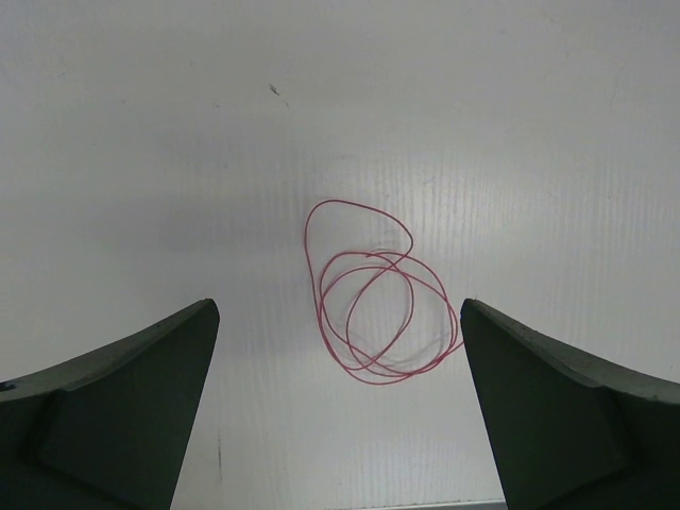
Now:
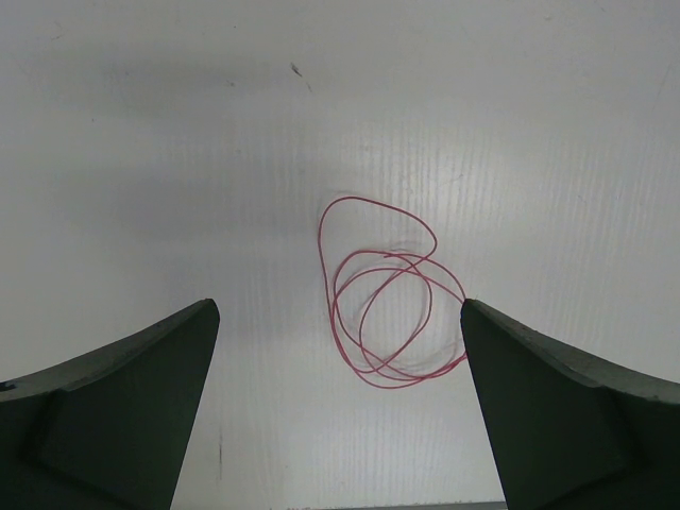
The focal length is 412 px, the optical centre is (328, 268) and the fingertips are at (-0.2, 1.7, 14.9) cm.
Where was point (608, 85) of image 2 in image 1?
[565, 88]
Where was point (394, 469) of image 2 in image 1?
[390, 468]
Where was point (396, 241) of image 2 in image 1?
[376, 242]
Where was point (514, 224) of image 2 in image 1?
[488, 221]
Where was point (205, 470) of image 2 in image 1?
[205, 472]
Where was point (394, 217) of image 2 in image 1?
[373, 219]
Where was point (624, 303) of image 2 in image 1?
[604, 293]
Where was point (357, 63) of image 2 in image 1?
[330, 80]
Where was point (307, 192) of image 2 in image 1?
[290, 200]
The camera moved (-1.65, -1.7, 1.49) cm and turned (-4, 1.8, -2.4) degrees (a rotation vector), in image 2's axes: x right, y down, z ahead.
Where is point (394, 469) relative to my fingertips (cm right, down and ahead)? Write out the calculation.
Same point in image 1: (390, 468)
Lens distortion: small
Without the rotation = (390, 468) rotated by (4, -1.8, 2.4) degrees = (368, 435)
Shift in y = 435 − 469 = -34 px
Pixels from centre = 435 − 268 = 167 px
Depth = (focal length × move down − pixels from centre × move ahead) / shift = (412 × (-1.7) − 167 × 1.49) / (-34) = (-700.4 − 248.83) / (-34) = -949.23 / (-34) = 27.9 cm
Right of the camera ≈ 4.6 cm
Down from the camera ≈ 13.7 cm
Offset = (right, down, depth) − fingertips = (4.6, 13.7, 27.9) − (-0.2, 1.7, 14.9) = (4.8, 12.0, 13.0) cm
Would closing now pinch that exact spot? no
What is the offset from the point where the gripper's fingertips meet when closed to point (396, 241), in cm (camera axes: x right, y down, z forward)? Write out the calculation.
Same point in image 1: (376, 242)
Lens distortion: small
Without the rotation = (376, 242) rotated by (4, -1.8, 2.4) degrees = (365, 215)
Shift in x = 365 − 396 = -31 px
Pixels from centre = 365 − 328 = 37 px
Depth = (focal length × move right − pixels from centre × move ahead) / shift = (412 × (-1.65) − 37 × 1.49) / (-31) = (-679.8 − 55.13) / (-31) = -734.93 / (-31) = 23.7 cm
Right of the camera = (x − centre x) × depth / focal length = (396 − 328) × 23.7 / 412 = 3.9 cm
Down from the camera = (y − centre y) × depth / focal length = (241 − 268) × 23.7 / 412 = -1.6 cm
Offset = (right, down, depth) − fingertips = (3.9, -1.6, 23.7) − (-0.2, 1.7, 14.9) = (4.1, -3.3, 8.8) cm
Would closing now pinch that exact spot? no
